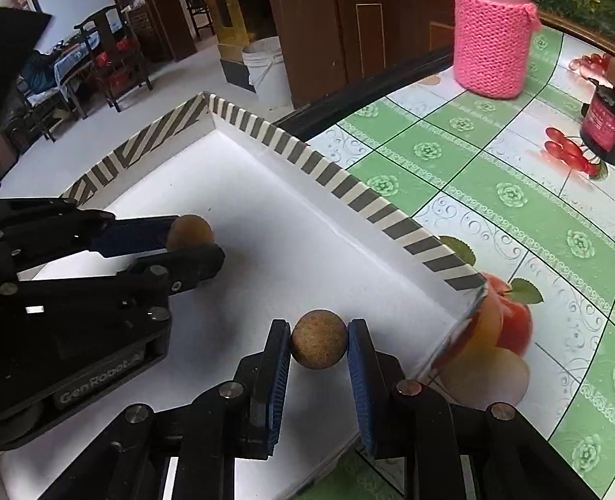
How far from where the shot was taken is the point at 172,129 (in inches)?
7.82

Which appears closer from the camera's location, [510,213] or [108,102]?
[510,213]

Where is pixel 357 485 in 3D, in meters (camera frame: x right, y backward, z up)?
(0.020, -0.104, -0.098)

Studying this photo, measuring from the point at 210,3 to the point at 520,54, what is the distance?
7.059 ft

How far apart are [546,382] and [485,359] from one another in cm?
3.6

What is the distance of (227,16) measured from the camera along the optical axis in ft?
5.067

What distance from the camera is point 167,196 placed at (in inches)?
7.80

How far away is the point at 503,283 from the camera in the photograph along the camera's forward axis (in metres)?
0.142

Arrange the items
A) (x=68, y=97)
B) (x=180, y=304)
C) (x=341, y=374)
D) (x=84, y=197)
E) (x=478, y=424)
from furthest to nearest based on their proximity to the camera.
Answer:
1. (x=68, y=97)
2. (x=84, y=197)
3. (x=180, y=304)
4. (x=341, y=374)
5. (x=478, y=424)

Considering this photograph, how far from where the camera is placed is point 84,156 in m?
1.951

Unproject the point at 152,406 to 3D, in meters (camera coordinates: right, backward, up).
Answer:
(-0.077, -0.128, -0.077)

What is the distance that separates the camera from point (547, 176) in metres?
0.177

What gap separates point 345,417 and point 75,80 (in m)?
3.834

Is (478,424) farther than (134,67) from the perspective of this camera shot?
No

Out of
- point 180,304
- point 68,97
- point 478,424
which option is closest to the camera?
point 478,424

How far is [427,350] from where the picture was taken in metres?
0.128

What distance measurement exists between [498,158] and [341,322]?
176 millimetres

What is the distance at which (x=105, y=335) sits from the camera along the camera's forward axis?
3.02 inches

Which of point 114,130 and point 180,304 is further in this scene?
point 114,130

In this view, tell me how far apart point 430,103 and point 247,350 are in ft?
0.807

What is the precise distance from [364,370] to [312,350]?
0.028 m

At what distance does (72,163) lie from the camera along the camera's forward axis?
1946 millimetres

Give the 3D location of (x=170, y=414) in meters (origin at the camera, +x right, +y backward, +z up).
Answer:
(-0.036, -0.069, -0.042)
